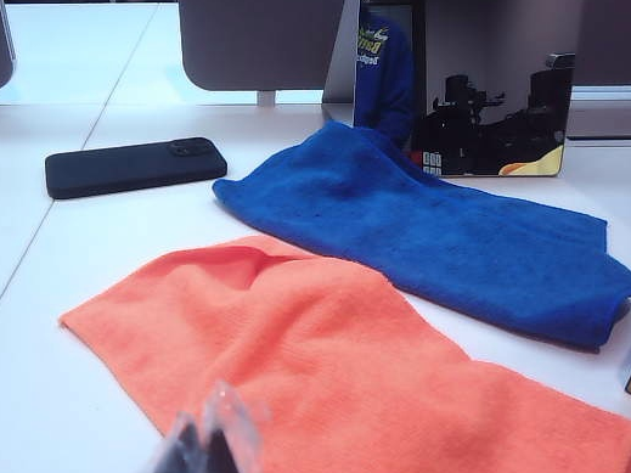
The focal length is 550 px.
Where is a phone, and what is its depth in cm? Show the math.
Position in the image: (75, 174)
Edges: (46, 178), (221, 156)
Apparent size = sqrt((221 - 46)^2 + (178 - 156)^2) = 176 px
True size: about 16.0 cm
Distance from the camera = focal length * true size / apparent size = 550 * 16.0 / 176 = 50.0 cm
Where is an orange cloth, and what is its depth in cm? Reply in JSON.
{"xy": [388, 426], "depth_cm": 25.3}
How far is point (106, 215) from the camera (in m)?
0.45
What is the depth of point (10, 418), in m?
0.28
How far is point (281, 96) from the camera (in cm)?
72.3
